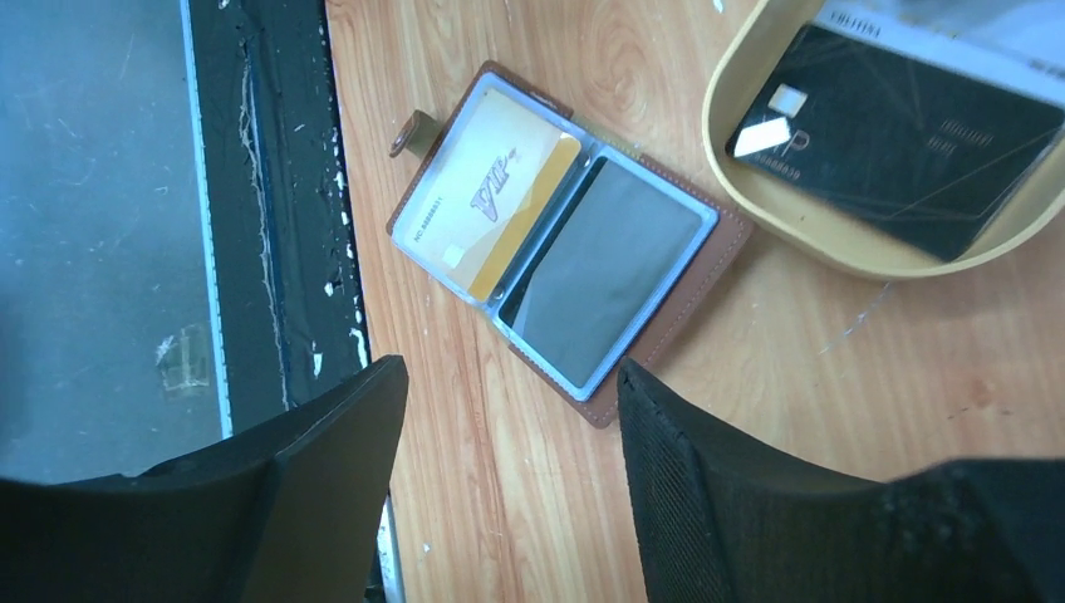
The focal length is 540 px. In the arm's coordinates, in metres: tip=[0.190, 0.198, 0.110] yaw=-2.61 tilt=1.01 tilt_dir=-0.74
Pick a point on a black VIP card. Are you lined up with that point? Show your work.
Black VIP card: pixel (899, 138)
Where the gripper would land, going straight down: (598, 359)
Offset right in the image ~ 0.109 m
Offset up in the image ~ 0.076 m
Image right, in the arm's axes = (cos(yaw), sin(yaw)) = (cos(-2.61), sin(-2.61)) = (-0.862, -0.507)
Image up, in the arm's axes = (-sin(yaw), cos(yaw)) = (0.507, -0.862)
Move = offset right * image right + offset up * image up = 0.109 * (-0.862, -0.507) + 0.076 * (0.507, -0.862) = (-0.055, -0.121) m
Target = tip + move = (0.190, 0.198) + (-0.055, -0.121) = (0.135, 0.077) m
Distance to move = sqrt((-0.055)**2 + (-0.121)**2) = 0.133 m
Lined up (within 0.02 m)? 0.133 >= 0.02, so no
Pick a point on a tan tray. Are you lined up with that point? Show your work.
Tan tray: pixel (734, 93)
Where the gripper would land, going straight down: (598, 359)
Offset right in the image ~ 0.056 m
Offset up in the image ~ 0.096 m
Image right, in the arm's axes = (cos(yaw), sin(yaw)) = (cos(-2.61), sin(-2.61)) = (-0.862, -0.507)
Image up, in the arm's axes = (-sin(yaw), cos(yaw)) = (0.507, -0.862)
Move = offset right * image right + offset up * image up = 0.056 * (-0.862, -0.507) + 0.096 * (0.507, -0.862) = (0.000, -0.111) m
Target = tip + move = (0.190, 0.198) + (0.000, -0.111) = (0.190, 0.087) m
Distance to move = sqrt(0.000**2 + (-0.111)**2) = 0.111 m
Lined up (within 0.02 m)? 0.111 >= 0.02, so no
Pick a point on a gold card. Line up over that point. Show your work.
Gold card: pixel (504, 160)
Where the gripper would land, going straight down: (598, 359)
Offset right in the image ~ -0.043 m
Offset up in the image ~ 0.089 m
Image right, in the arm's axes = (cos(yaw), sin(yaw)) = (cos(-2.61), sin(-2.61)) = (-0.862, -0.507)
Image up, in the arm's axes = (-sin(yaw), cos(yaw)) = (0.507, -0.862)
Move = offset right * image right + offset up * image up = -0.043 * (-0.862, -0.507) + 0.089 * (0.507, -0.862) = (0.082, -0.055) m
Target = tip + move = (0.190, 0.198) + (0.082, -0.055) = (0.272, 0.143) m
Distance to move = sqrt(0.082**2 + (-0.055)**2) = 0.099 m
Lined up before moving (within 0.02 m)? 0.099 >= 0.02, so no
